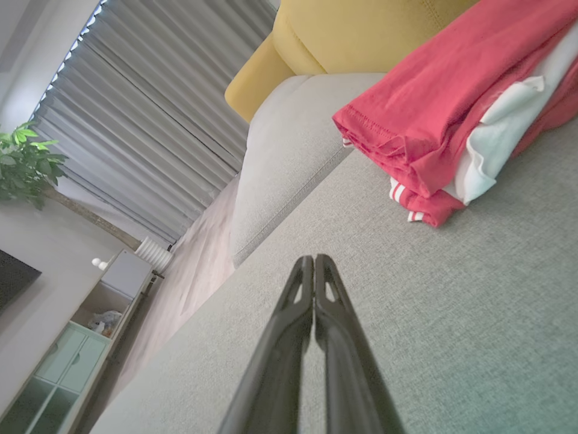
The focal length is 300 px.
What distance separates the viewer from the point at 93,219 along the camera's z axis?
126.32 inches

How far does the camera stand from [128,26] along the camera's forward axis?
317.1 centimetres

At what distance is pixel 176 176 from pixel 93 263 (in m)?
1.386

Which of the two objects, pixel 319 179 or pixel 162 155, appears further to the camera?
pixel 162 155

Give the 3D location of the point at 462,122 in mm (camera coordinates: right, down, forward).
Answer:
(105, -57, 177)

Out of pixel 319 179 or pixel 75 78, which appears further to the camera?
pixel 75 78

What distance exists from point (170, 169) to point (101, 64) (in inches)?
48.30

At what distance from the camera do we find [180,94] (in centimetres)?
345.3

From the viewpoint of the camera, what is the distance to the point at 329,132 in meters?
0.615

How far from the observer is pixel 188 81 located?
133.78 inches

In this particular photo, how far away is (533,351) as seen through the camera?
111 millimetres

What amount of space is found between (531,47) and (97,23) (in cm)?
404.6

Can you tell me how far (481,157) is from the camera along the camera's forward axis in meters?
0.152

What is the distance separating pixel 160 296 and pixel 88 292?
0.535 meters

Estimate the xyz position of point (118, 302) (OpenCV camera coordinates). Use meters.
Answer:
(-1.483, 0.746, 2.624)

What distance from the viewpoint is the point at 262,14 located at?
126.23 inches

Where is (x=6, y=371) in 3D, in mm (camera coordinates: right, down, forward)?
(-1824, 989, 1878)

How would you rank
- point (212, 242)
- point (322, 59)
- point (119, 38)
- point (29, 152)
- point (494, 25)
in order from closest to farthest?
point (494, 25) → point (322, 59) → point (212, 242) → point (29, 152) → point (119, 38)

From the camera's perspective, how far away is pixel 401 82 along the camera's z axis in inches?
9.05

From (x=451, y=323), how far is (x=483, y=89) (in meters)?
0.136

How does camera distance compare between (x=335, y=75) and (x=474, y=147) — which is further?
(x=335, y=75)

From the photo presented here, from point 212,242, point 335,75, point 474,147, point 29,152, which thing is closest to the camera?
point 474,147

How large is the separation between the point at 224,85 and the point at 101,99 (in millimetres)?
1331
